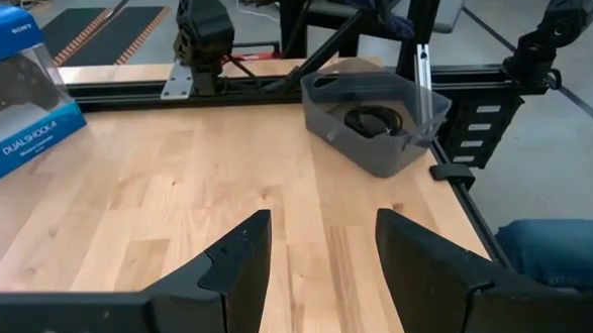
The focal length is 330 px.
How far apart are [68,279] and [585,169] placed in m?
2.21

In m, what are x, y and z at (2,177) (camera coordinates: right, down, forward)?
(-0.424, 0.015, 0.463)

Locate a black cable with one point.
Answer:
(370,119)

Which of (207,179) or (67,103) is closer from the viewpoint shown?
(207,179)

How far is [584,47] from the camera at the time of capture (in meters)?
2.77

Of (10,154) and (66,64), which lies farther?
(66,64)

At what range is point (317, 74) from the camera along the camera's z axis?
531 millimetres

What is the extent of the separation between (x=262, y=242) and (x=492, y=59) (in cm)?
320.4

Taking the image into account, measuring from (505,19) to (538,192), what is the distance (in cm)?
249.1

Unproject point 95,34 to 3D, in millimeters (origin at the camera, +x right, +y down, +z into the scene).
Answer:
(-1791, -1175, 2880)

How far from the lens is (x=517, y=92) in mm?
619

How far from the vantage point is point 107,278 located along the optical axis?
0.35 meters

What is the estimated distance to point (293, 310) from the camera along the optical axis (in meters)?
0.33

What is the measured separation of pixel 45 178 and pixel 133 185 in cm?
13.4

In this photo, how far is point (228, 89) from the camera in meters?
0.61

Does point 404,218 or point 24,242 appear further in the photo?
point 24,242

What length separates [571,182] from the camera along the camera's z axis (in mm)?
1628

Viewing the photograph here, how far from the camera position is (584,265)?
574 mm
